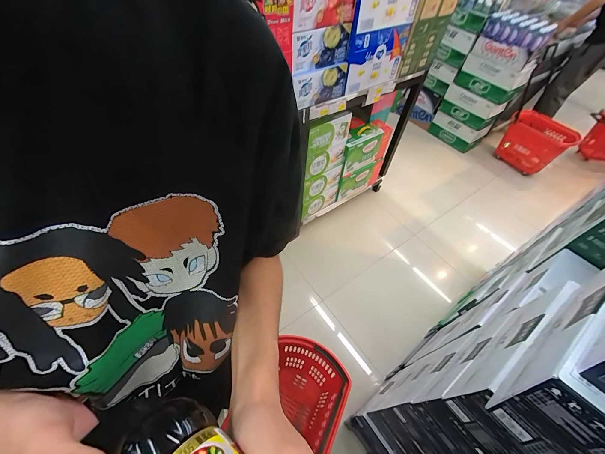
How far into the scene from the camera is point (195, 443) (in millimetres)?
163

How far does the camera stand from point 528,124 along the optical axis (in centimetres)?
180.0

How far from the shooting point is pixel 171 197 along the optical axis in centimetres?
21.2

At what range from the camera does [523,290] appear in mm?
645

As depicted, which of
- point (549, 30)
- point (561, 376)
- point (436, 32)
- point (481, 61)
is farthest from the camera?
point (481, 61)

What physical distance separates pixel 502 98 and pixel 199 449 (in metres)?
2.139

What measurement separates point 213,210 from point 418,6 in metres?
1.149

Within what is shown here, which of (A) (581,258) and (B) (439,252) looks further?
(B) (439,252)

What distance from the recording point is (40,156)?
0.152 metres

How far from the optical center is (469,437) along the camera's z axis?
45.1cm

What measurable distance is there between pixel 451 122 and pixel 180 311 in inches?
87.57

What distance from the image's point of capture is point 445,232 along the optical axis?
1709mm

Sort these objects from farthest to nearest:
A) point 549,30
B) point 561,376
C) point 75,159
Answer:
1. point 549,30
2. point 561,376
3. point 75,159

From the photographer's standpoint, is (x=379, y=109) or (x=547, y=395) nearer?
(x=547, y=395)

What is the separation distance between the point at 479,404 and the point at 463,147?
204.3cm

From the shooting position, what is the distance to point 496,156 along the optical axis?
200.5cm

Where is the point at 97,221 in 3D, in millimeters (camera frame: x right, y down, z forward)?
(-140, -4, 179)

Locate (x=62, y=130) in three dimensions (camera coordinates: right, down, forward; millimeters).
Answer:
(-140, -56, 153)

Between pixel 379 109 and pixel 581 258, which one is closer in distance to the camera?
pixel 581 258

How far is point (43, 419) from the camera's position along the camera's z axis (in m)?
0.180

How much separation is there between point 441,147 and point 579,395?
6.948 ft

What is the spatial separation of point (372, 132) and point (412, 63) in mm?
338

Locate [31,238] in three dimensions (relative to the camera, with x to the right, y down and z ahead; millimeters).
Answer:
(-170, 7, 165)
